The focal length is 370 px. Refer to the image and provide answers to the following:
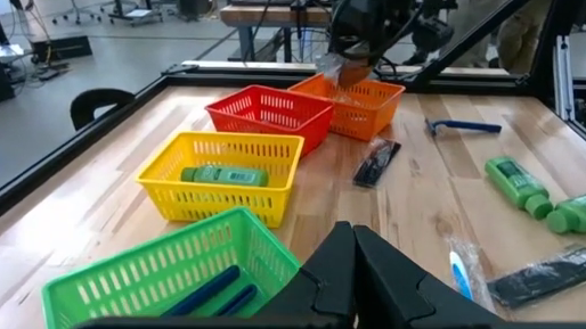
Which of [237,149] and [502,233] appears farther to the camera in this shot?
[237,149]

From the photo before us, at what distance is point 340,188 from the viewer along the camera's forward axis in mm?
512

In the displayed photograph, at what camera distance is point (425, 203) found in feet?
1.547

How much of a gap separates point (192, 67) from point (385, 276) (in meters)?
0.993

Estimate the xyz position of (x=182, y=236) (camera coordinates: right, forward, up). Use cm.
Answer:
(-10.0, 34.2, -6.6)

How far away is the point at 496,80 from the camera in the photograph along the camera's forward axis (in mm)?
837

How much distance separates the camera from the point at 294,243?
41.7 cm

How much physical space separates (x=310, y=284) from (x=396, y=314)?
1.6cm

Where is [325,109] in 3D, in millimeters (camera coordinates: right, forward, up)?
(53, 596, 87)

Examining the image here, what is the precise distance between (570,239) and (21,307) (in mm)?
581

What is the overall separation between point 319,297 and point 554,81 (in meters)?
0.903

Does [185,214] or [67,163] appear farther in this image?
[67,163]

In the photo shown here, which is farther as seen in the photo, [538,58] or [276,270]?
[538,58]

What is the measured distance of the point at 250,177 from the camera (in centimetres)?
48.1

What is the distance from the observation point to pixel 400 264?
0.248 feet

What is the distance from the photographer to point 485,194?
0.484 metres

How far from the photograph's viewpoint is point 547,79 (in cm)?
77.4

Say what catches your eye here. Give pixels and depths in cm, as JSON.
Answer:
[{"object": "green basket", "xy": [167, 278], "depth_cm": 34.4}]
